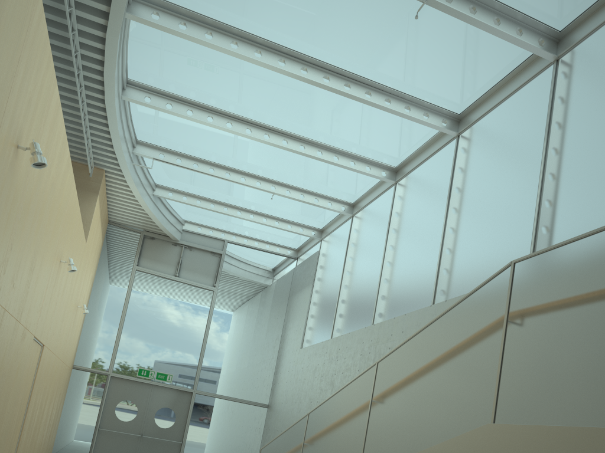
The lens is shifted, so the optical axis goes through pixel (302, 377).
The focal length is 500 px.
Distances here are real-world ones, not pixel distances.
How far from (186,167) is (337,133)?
9.76 feet

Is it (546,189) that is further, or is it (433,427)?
(546,189)

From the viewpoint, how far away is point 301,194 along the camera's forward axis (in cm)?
1013

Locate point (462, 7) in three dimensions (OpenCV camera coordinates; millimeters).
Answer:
(1618, -3729, 5062)

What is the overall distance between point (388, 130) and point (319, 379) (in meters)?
4.59

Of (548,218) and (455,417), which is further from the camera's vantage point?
(548,218)

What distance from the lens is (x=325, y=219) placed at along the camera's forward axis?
36.8ft

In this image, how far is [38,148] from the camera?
383 cm

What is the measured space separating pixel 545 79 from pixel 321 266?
6374 mm

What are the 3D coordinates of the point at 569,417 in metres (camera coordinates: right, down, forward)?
(1.30, 0.20, 2.44)

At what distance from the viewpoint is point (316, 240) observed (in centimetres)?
1219

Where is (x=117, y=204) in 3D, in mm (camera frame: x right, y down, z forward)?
(-3944, -3671, 10688)

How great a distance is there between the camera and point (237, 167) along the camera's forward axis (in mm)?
9338

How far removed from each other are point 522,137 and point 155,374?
9121 mm

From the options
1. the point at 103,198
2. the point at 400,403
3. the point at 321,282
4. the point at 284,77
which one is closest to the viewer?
the point at 400,403

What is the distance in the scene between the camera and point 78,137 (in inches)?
317

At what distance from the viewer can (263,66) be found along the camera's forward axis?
6158mm

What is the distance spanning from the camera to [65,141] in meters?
5.37

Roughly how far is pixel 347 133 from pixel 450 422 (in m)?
6.04

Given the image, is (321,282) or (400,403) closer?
(400,403)

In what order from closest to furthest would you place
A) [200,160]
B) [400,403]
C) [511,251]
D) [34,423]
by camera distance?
[400,403]
[511,251]
[34,423]
[200,160]

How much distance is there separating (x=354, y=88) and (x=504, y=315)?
4.91 metres

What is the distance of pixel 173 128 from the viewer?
8.28m
